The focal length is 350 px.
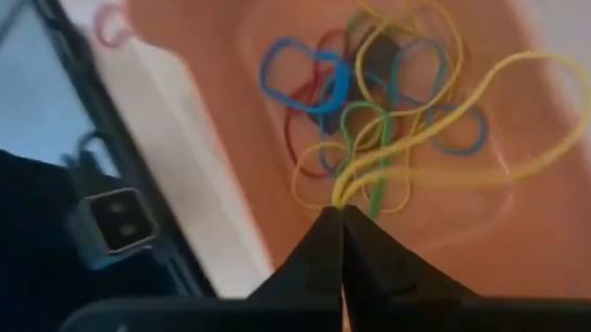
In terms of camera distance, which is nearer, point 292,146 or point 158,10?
point 158,10

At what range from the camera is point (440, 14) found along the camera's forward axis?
0.18 meters

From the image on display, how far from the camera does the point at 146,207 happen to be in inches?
10.57

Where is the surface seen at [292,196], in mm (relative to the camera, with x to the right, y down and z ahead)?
(-2, 19, 217)

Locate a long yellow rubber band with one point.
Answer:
[521,130]

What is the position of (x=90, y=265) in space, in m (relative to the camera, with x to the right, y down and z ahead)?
(-0.136, 0.066, 0.237)

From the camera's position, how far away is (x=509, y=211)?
7.19 inches

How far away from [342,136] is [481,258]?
0.10m

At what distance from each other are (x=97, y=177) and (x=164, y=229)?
0.06m

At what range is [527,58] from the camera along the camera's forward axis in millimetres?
169

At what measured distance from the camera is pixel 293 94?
216mm

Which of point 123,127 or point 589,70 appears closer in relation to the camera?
point 589,70

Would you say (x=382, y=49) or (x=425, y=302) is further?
(x=382, y=49)

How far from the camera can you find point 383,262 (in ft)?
0.22

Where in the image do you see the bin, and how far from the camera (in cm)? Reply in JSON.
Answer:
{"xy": [229, 32], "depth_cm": 21.8}

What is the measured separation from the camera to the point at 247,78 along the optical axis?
22.3 centimetres

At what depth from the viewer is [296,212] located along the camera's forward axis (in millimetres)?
215

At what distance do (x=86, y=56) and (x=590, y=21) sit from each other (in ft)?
1.10
